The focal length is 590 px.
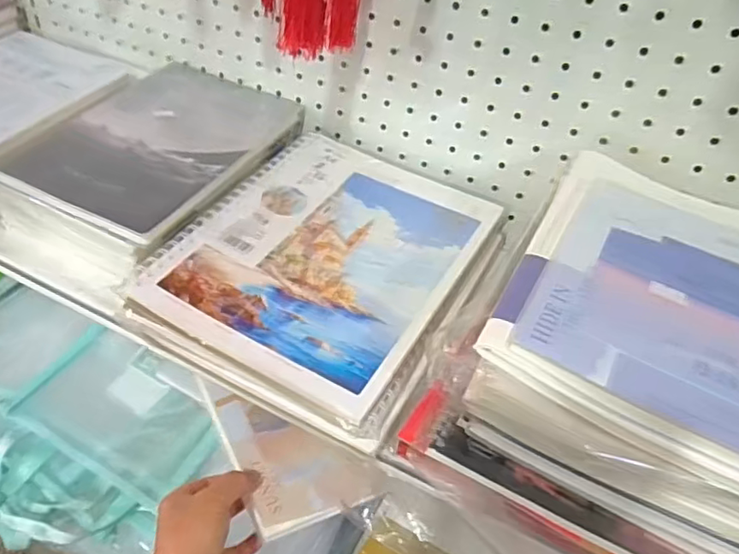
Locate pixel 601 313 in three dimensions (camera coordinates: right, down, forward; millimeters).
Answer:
(137, 24, 366)

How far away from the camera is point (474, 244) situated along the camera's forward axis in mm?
535

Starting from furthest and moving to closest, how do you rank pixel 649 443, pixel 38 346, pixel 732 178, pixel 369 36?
pixel 38 346, pixel 369 36, pixel 732 178, pixel 649 443

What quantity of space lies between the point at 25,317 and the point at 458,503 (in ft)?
1.878

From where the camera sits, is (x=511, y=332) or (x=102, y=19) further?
(x=102, y=19)

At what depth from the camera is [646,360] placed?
0.345m

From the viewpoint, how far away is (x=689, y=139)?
50.0 centimetres

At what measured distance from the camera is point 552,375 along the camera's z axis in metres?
0.334

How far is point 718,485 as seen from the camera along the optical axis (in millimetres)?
325

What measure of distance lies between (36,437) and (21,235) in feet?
0.679

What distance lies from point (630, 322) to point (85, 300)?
0.425 meters

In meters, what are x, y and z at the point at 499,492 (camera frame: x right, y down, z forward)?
(0.085, 0.145, 0.387)

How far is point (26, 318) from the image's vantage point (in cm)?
67.8

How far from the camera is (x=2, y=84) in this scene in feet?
2.005

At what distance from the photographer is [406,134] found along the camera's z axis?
23.99 inches

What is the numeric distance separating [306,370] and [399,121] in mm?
299

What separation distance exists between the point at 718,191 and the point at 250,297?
0.386 metres

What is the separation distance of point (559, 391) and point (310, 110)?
0.425m

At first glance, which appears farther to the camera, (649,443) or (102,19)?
(102,19)

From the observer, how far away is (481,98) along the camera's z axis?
555 millimetres

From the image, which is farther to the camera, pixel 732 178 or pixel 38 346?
pixel 38 346

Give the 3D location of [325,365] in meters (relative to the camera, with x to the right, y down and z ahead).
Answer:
(-0.033, 0.066, 0.420)

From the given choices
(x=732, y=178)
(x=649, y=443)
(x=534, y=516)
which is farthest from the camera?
(x=732, y=178)
